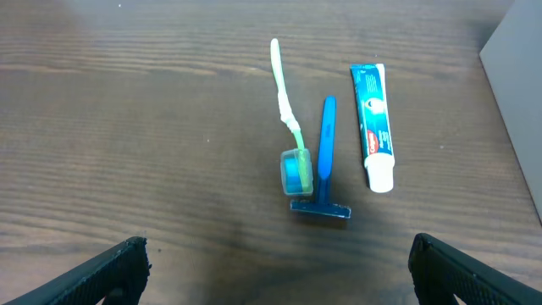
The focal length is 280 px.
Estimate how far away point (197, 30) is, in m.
0.337
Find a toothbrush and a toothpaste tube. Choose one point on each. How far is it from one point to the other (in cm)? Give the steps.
Toothbrush: pixel (286, 115), depth ≈ 25.0 cm
Toothpaste tube: pixel (367, 73), depth ≈ 25.7 cm
Offset across the image ≈ 8.7 cm
Depth offset = 25.7 - 25.0 = 0.7 cm
Distance = sqrt(offset across the image^2 + depth offset^2) = sqrt(8.7^2 + 0.7^2) = 8.7 cm
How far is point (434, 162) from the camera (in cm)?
21.9
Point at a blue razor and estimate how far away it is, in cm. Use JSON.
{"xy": [323, 207], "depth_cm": 19.5}
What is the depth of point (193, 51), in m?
0.315
